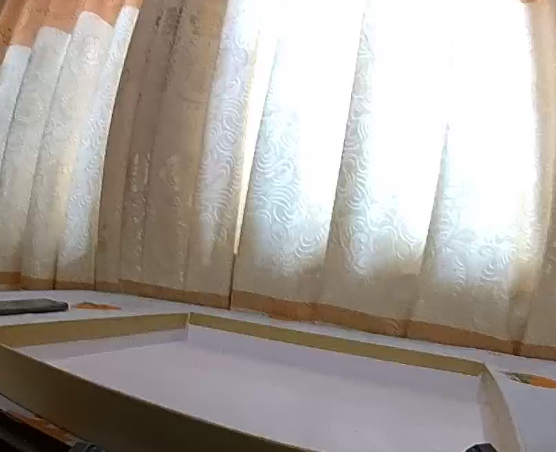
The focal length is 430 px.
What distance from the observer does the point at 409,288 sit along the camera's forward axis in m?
0.636

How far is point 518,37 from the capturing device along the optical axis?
613mm

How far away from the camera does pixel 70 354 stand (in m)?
0.278

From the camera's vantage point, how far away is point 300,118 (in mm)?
712

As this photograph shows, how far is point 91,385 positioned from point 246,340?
250 mm

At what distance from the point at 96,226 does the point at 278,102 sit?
455 mm

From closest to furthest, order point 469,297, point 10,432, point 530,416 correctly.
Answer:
point 10,432 < point 530,416 < point 469,297

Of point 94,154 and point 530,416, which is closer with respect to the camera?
point 530,416

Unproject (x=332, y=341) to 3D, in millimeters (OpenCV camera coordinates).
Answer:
(50, 104, 375)

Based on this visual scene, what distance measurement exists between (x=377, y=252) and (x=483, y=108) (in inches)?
11.76

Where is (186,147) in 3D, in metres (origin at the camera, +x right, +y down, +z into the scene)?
(-0.169, -0.151, 0.782)

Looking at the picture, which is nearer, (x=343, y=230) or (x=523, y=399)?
(x=523, y=399)

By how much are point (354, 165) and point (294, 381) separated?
1.463ft

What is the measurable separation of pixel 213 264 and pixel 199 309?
86mm

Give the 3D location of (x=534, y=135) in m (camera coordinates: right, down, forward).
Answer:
(0.404, -0.168, 0.587)

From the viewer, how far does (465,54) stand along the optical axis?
633mm

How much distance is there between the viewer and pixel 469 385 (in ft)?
1.005

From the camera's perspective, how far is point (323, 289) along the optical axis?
2.233 ft

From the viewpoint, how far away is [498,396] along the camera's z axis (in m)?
0.227

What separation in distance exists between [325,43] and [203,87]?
24.2 centimetres

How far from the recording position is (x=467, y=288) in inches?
23.61

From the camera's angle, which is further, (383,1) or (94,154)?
(94,154)

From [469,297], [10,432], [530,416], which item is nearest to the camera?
[10,432]
